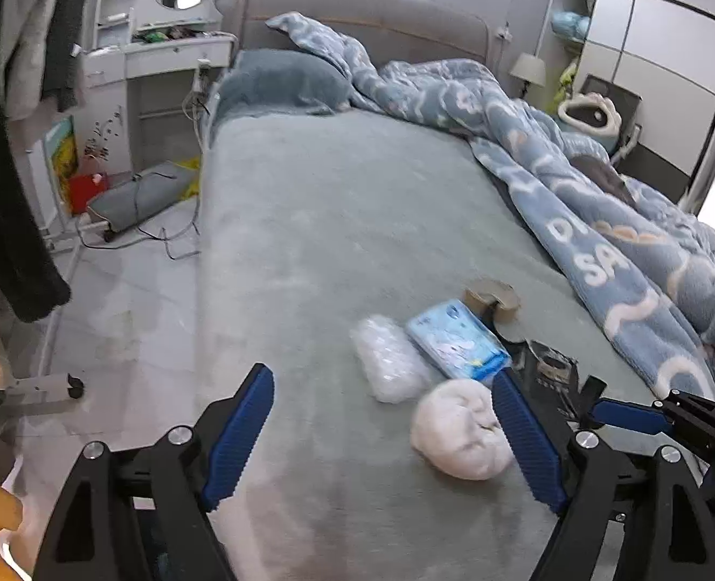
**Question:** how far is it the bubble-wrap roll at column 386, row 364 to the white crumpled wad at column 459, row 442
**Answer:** About 70mm.

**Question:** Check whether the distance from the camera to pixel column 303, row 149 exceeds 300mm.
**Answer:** Yes.

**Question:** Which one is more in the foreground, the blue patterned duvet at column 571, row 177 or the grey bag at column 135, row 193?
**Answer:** The blue patterned duvet.

